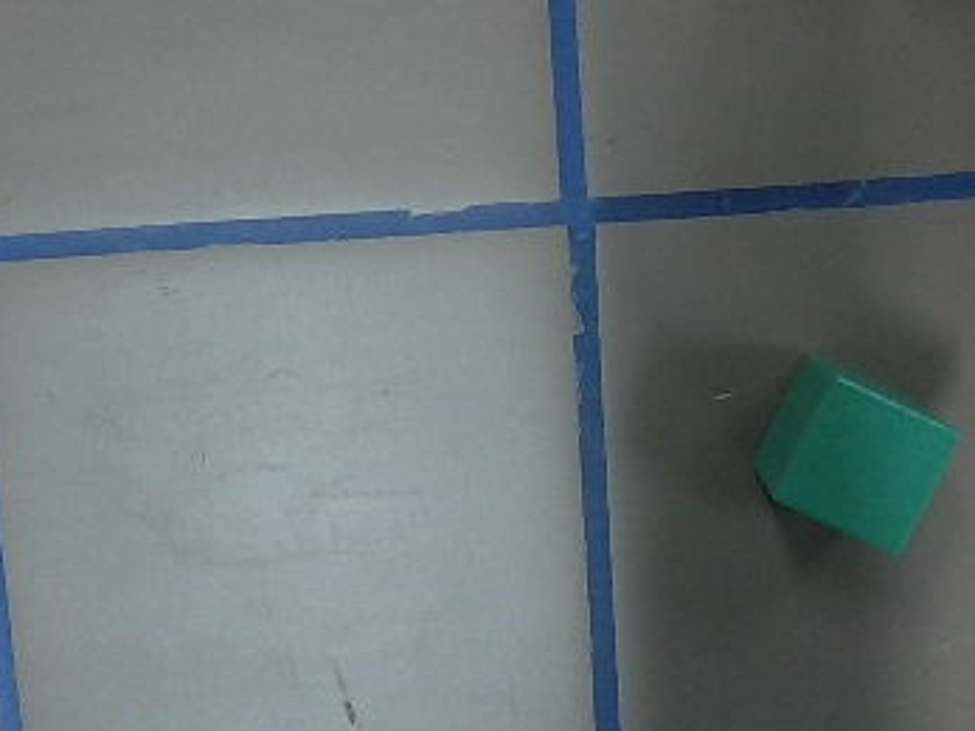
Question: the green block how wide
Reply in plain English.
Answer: It's about 6.6 centimeters across.

